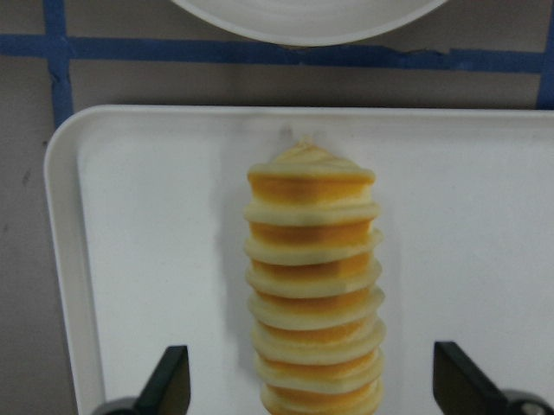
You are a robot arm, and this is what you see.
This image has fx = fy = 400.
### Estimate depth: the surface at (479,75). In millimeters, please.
The camera is 196 mm from the surface at (479,75).

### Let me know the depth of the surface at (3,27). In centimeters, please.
Looks like 19 cm.

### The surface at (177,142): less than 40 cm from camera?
yes

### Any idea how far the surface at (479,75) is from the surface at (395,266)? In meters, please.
roughly 0.11 m

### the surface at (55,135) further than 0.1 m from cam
yes

